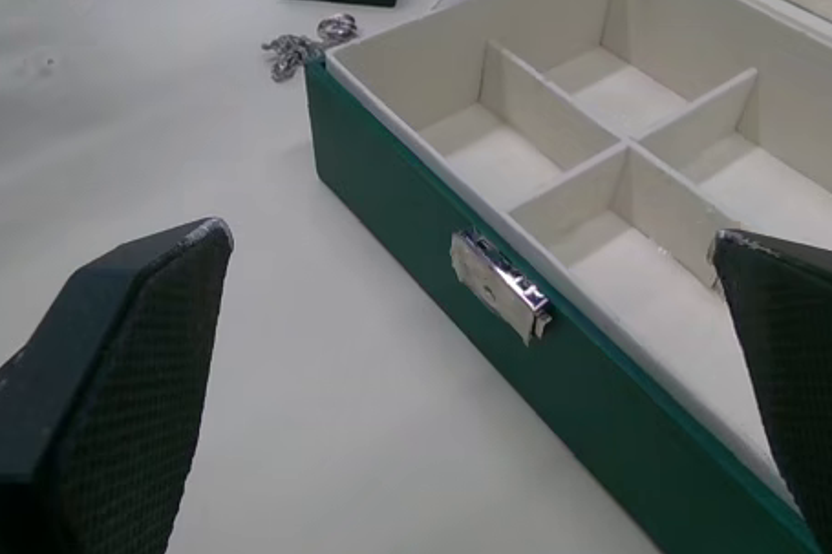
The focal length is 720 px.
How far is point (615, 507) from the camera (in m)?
0.20
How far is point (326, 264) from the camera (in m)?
0.27
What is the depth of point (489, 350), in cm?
23.3
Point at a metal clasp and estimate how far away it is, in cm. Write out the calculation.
Location: (481, 266)
Edges: (452, 239), (544, 326)
Span in pixels = √((544 - 452)² + (326 - 239)²) = 127 px
Physical span ≈ 3.6 cm
Depth = focal length · physical span / span in pixels = 720 · 3.6 / 127 = 20.4 cm
